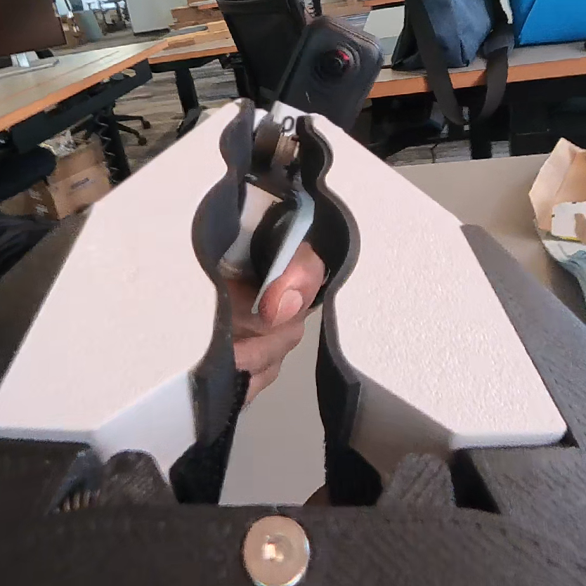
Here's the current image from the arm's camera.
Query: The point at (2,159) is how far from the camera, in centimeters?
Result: 197.2 cm
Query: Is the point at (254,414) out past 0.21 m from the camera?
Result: yes
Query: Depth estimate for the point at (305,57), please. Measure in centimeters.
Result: 27.7 cm
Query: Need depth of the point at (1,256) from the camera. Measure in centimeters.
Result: 35.5 cm
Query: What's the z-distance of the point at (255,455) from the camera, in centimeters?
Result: 36.7 cm
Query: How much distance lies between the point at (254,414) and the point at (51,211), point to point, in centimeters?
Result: 262.8 cm
